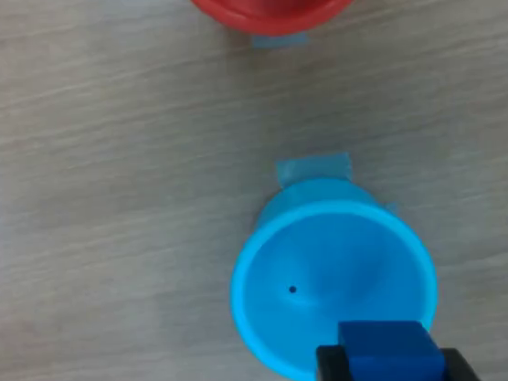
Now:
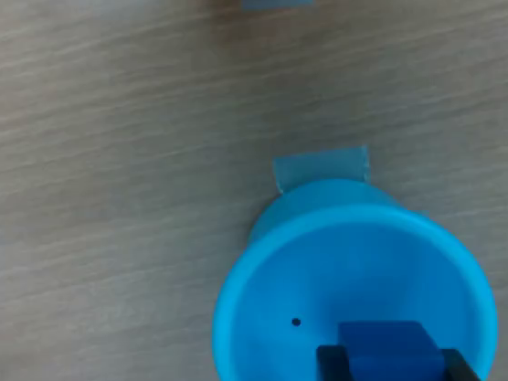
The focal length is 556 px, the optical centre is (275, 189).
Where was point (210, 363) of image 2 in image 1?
[224, 322]
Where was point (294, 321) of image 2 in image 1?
[291, 288]
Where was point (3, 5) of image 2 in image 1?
[68, 41]
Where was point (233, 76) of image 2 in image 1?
[245, 98]
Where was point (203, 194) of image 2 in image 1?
[220, 188]
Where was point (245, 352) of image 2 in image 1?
[254, 307]
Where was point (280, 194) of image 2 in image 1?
[281, 189]
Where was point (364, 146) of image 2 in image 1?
[346, 153]
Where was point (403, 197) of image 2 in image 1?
[376, 193]
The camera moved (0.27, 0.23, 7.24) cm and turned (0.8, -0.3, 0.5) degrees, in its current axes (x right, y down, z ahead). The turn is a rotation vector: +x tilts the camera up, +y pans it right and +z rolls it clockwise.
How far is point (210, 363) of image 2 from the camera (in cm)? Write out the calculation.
Match in image 1: (224, 322)
Lens distortion: small
Without the rotation = (224, 322) rotated by (-0.8, 0.3, -0.5) degrees = (228, 331)
Shift in y = 331 - 363 = -32 px
Pixels from centre = 331 - 189 = 142 px
Depth = (focal length * move down - pixels from centre * move ahead) / shift = (556 * 0.23 - 142 * 7.24) / (-32) = (127.88 - 1028.08) / (-32) = -900.2 / (-32) = 28.1 cm
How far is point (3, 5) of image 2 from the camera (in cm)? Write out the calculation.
Match in image 1: (68, 41)
Lens distortion: small
Without the rotation = (68, 41) rotated by (-0.8, 0.3, -0.5) degrees = (71, 51)
Shift in x = 71 - 3 = 68 px
Pixels from centre = 71 - 275 = -204 px
Depth = (focal length * move right - pixels from centre * move ahead) / shift = (556 * 0.27 - (-204) * 7.24) / 68 = (150.12 - (-1476.96)) / 68 = 1627.08 / 68 = 23.9 cm
